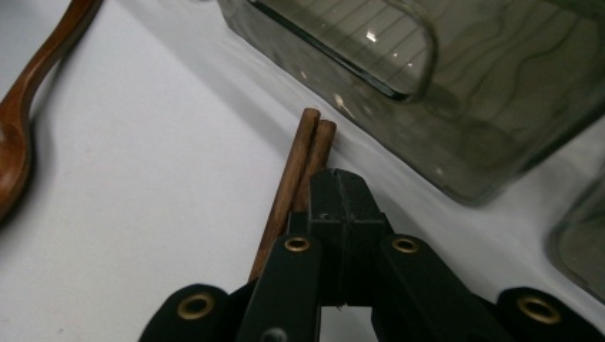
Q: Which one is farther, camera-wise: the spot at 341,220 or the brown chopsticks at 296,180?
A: Probably the brown chopsticks at 296,180.
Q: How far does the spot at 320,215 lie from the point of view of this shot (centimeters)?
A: I'd say 7.2 cm.
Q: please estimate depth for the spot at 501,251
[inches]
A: Maybe 3.9 in.
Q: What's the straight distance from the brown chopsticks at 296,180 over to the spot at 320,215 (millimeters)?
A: 26 mm
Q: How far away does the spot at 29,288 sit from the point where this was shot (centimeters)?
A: About 11.5 cm from the camera.
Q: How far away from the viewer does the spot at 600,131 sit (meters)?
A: Depth: 0.113 m.
